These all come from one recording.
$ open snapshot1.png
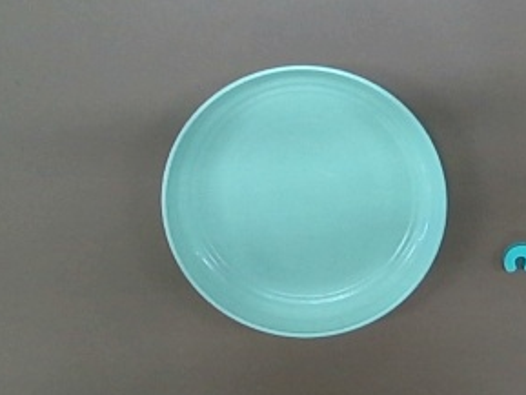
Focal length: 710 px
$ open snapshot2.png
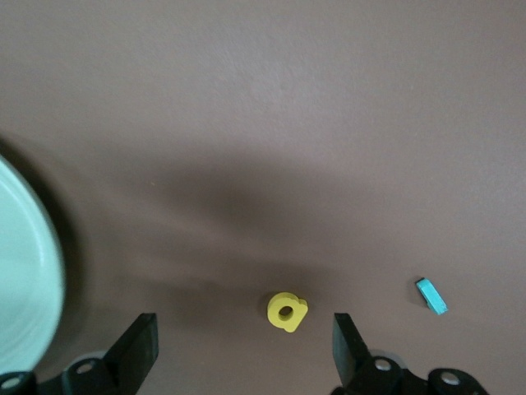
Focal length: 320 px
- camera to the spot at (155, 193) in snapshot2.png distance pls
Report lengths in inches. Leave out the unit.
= 8.0
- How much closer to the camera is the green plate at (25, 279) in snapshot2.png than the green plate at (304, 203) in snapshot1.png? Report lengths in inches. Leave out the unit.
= 12.0
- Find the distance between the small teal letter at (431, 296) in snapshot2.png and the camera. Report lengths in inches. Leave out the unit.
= 8.7
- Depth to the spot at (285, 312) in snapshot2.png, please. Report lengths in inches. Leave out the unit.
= 9.0
